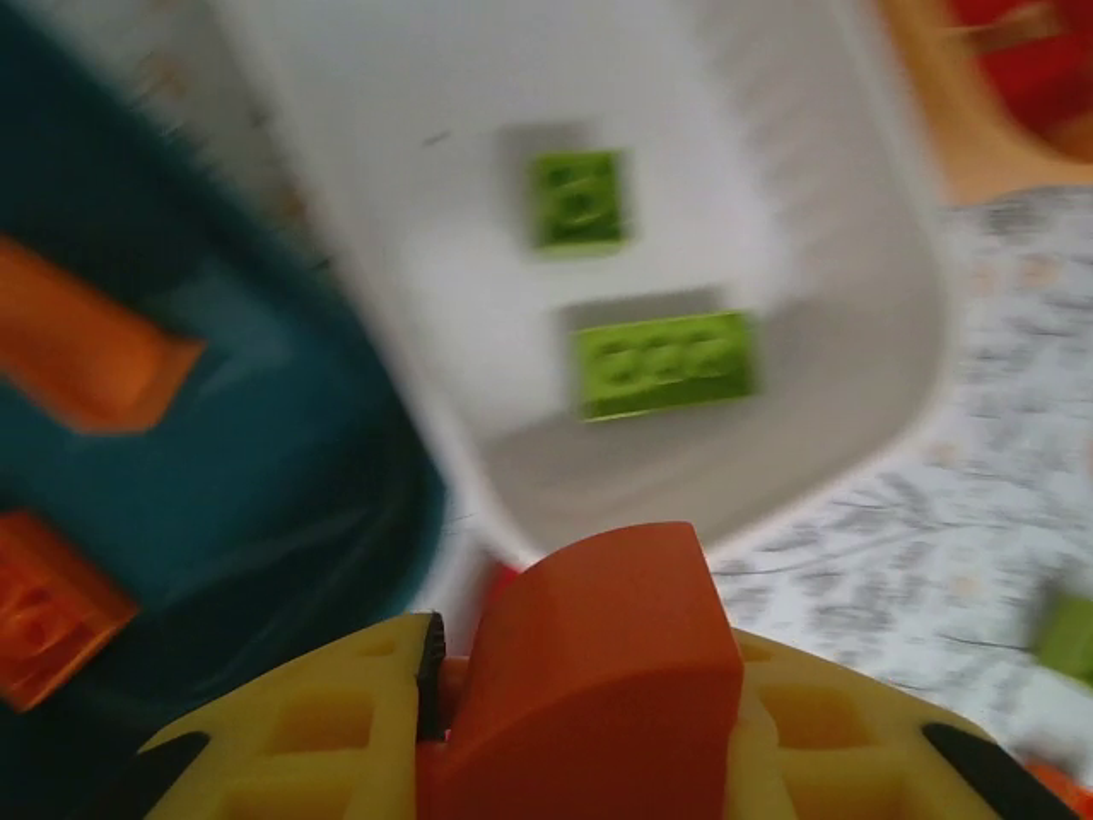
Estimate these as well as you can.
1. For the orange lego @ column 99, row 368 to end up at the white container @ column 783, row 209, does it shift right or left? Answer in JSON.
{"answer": "right"}
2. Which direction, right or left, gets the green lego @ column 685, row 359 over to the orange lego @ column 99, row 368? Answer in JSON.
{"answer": "left"}
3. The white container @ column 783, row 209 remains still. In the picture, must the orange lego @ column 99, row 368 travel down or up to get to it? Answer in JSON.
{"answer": "up"}
